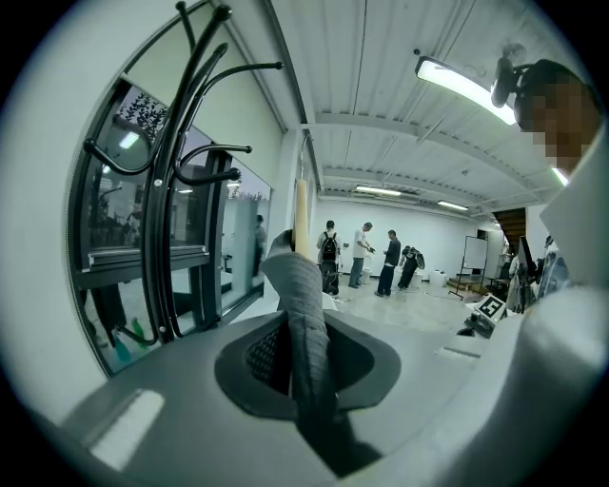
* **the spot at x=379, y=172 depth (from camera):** 287 centimeters
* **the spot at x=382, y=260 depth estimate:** 384 centimeters
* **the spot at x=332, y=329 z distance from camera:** 8 centimeters
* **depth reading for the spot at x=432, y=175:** 232 centimeters
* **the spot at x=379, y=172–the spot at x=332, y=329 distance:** 363 centimeters
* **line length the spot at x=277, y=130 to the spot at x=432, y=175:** 321 centimeters
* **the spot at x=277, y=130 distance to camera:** 141 centimeters
